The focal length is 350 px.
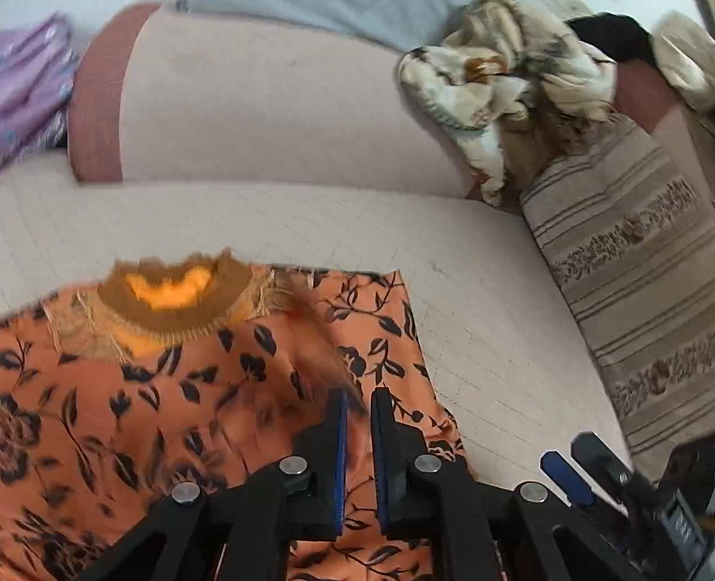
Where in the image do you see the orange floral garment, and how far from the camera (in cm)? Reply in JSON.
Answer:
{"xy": [176, 418], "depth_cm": 22.5}

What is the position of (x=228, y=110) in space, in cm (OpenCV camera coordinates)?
(-17.2, -24.4, 39.6)

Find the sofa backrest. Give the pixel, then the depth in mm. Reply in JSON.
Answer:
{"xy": [266, 103], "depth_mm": 412}

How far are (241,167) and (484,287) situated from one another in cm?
39.9

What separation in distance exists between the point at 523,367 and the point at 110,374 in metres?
0.480

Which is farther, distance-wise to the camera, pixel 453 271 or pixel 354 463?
pixel 453 271

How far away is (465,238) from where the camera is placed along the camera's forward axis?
0.566 metres

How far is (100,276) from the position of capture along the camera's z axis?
28.9 centimetres

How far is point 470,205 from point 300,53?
427 millimetres

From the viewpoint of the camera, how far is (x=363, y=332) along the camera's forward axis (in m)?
0.347

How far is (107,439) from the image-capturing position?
0.616ft

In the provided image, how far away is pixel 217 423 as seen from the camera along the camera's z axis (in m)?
0.237

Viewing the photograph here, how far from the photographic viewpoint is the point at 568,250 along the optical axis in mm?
582

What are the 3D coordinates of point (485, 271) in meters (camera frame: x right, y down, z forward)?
(0.204, -0.031, 0.526)

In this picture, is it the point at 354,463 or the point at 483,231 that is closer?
the point at 354,463

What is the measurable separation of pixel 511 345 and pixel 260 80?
505mm

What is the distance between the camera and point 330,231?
0.456m

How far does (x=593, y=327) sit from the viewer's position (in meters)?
0.526

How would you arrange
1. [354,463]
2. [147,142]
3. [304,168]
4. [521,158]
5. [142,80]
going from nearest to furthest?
[354,463]
[142,80]
[147,142]
[304,168]
[521,158]
